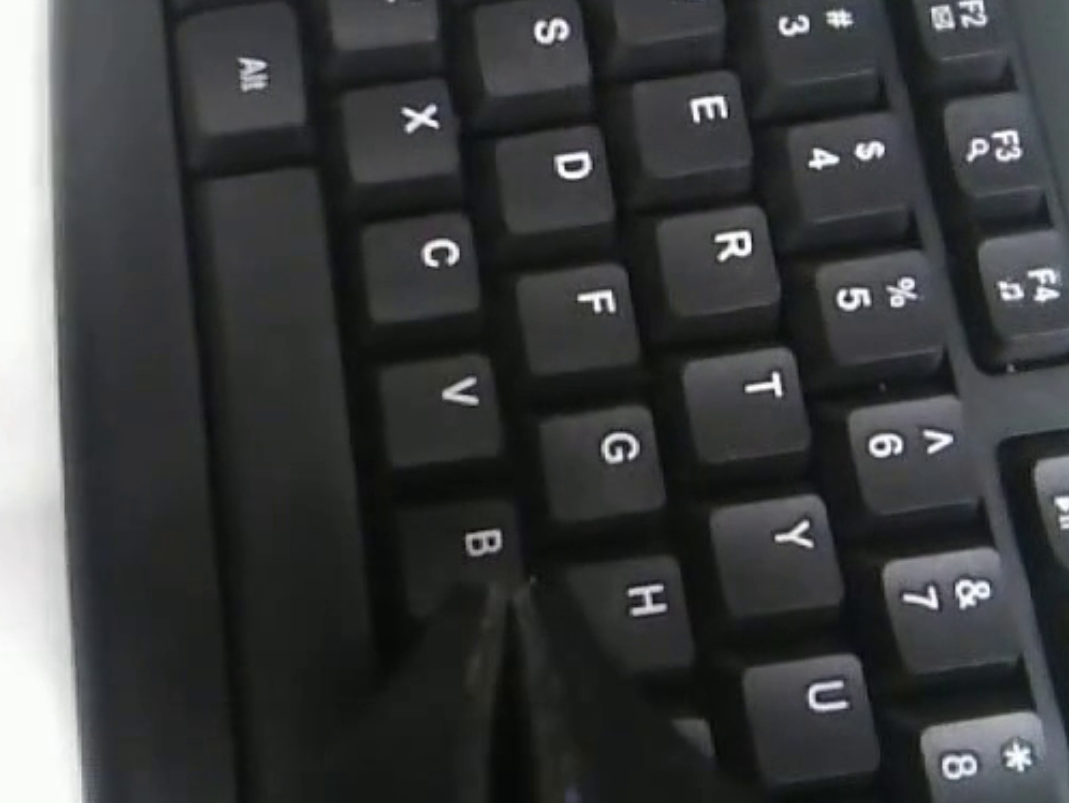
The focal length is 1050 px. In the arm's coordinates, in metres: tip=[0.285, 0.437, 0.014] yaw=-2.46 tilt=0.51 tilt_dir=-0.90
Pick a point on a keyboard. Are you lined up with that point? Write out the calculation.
Keyboard: at (711, 269)
Spot straight below the gripper: (506, 709)
Offset right in the picture ≈ 0.025 m
Offset up in the picture ≈ 0.054 m
Picture right, in the arm's axes = (cos(yaw), sin(yaw)) = (cos(-2.46), sin(-2.46)) = (-0.777, -0.630)
Picture up, in the arm's axes = (-sin(yaw), cos(yaw)) = (0.630, -0.777)
Move = offset right × picture right + offset up × picture up = 0.025 × (-0.777, -0.630) + 0.054 × (0.630, -0.777) = (0.015, -0.058) m
Goal = tip + move = (0.285, 0.437) + (0.015, -0.058) = (0.300, 0.379) m
Length of the move = √(0.015² + (-0.058)²) = 0.060 m
Lined up (within 0.02 m)? 0.060 ≥ 0.02, so no
